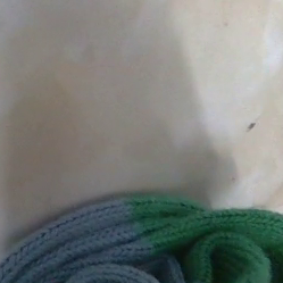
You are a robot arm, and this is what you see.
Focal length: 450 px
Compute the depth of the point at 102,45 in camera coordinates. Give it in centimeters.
Approx. 6.8 cm
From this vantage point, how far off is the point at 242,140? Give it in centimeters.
Approx. 10.5 cm
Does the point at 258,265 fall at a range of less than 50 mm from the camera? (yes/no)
No
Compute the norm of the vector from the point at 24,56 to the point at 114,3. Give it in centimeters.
Approx. 1.5 cm
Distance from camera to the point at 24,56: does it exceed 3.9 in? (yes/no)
No
